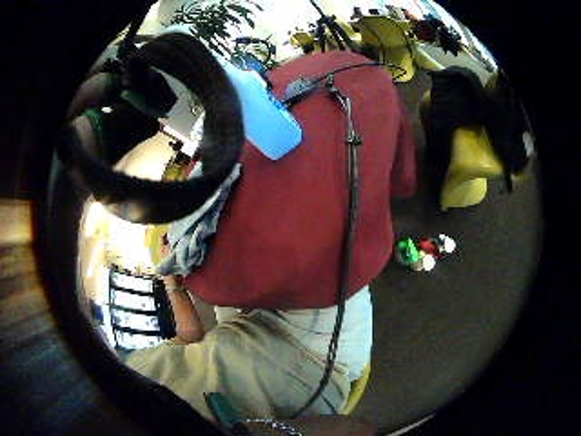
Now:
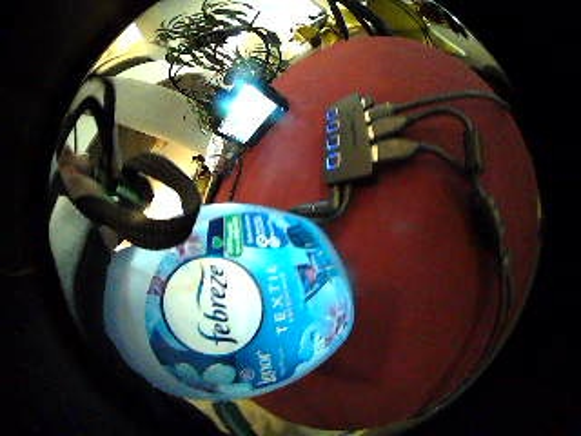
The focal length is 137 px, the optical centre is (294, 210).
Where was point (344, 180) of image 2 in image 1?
[289, 96]
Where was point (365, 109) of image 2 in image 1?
[302, 78]
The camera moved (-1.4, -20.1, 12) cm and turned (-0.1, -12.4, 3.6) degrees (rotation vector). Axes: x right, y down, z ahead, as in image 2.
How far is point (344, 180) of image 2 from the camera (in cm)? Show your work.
In image 1: (289, 96)
Lens distortion: too large to triangulate
Estimated depth ≈ 9.6 cm
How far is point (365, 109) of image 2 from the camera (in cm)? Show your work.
In image 1: (302, 78)
Lens distortion: too large to triangulate
Estimated depth ≈ 9.0 cm
